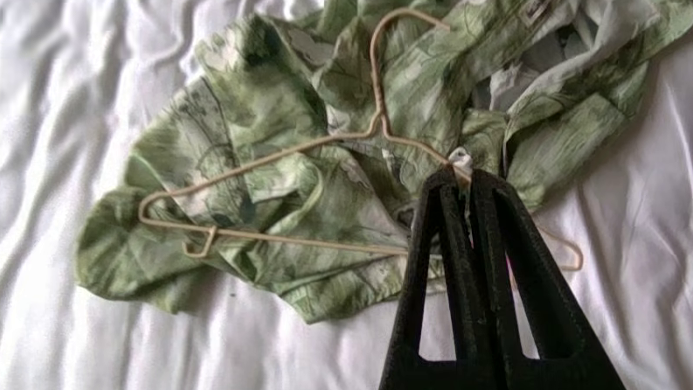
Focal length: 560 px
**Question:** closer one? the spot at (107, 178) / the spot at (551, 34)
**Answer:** The spot at (551, 34).

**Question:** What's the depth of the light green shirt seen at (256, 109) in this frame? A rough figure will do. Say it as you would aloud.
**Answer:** Fifty-two centimetres.

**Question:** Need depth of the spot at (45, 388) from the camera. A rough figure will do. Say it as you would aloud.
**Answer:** Fifty-seven centimetres.

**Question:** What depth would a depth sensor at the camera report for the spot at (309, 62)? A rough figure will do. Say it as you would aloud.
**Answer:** Fifty-one centimetres.

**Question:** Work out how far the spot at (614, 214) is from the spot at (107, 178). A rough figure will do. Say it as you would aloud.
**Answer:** Forty-nine centimetres.

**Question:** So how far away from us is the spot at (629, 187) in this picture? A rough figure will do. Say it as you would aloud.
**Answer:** Fifty-one centimetres.

